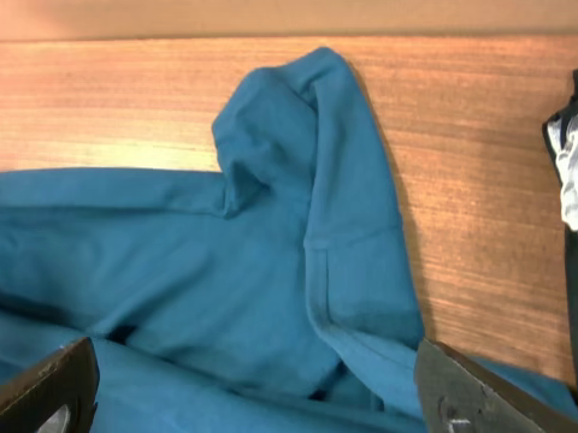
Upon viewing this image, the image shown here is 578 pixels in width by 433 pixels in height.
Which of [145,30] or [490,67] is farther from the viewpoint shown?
[145,30]

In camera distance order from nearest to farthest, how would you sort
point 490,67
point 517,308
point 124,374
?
1. point 517,308
2. point 124,374
3. point 490,67

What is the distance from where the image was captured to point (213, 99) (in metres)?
0.41

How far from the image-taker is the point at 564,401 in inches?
9.20

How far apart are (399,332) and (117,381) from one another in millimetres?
224

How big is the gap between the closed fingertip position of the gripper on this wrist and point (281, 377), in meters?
0.22

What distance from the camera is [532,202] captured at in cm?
29.8

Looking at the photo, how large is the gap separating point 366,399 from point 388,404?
28 mm

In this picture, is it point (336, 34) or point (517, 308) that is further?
point (336, 34)

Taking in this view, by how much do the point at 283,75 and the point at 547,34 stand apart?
0.732ft

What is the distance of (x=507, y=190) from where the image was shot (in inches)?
11.98

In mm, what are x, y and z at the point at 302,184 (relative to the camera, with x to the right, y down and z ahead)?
(11, -27, 334)

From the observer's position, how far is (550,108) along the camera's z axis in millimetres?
316

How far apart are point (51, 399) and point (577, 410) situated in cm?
27.8

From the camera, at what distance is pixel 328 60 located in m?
0.37

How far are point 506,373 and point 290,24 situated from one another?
34.8 cm

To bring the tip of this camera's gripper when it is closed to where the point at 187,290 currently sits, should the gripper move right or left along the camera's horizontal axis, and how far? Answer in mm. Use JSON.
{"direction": "left", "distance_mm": 85}

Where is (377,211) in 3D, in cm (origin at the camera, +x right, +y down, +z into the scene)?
(6.8, -0.4, 31.0)

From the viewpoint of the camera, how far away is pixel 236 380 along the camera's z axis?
1.004 feet

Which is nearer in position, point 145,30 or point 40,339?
point 40,339

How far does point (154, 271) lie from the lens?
0.36 meters

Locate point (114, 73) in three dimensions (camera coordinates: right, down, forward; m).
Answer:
(-0.212, -0.173, 0.459)

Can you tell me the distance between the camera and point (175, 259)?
35.7 centimetres

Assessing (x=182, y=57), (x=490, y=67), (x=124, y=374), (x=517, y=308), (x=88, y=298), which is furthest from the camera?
(x=182, y=57)

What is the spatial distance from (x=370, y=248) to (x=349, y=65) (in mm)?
185

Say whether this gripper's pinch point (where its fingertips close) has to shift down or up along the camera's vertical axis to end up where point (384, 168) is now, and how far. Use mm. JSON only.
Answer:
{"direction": "up", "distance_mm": 73}

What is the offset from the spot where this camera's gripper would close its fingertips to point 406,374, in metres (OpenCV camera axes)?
(0.077, 0.062, 0.147)
